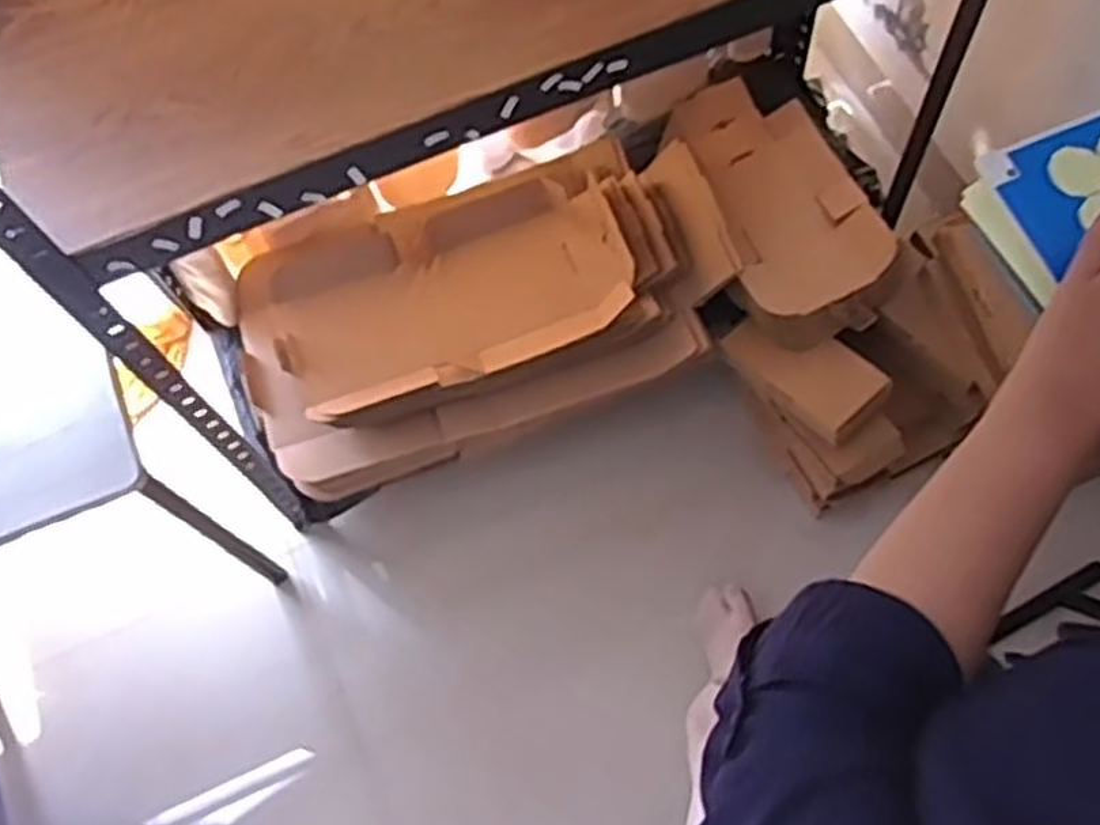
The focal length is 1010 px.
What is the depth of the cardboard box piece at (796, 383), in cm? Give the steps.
Endpoints: (738, 324), (868, 419)
Actual size ≈ 20.1 cm
Size in pixels = sqrt((868 - 738)^2 + (419 - 324)^2) = 161 px
Depth = focal length * actual size / size in pixels = 1010 * 20.1 / 161 = 126.1 cm
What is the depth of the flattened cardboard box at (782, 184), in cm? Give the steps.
Endpoints: (699, 92), (846, 298)
Actual size ≈ 33.3 cm
Size in pixels = sqrt((846 - 699)^2 + (298 - 92)^2) = 253 px
Depth = focal length * actual size / size in pixels = 1010 * 33.3 / 253 = 132.9 cm
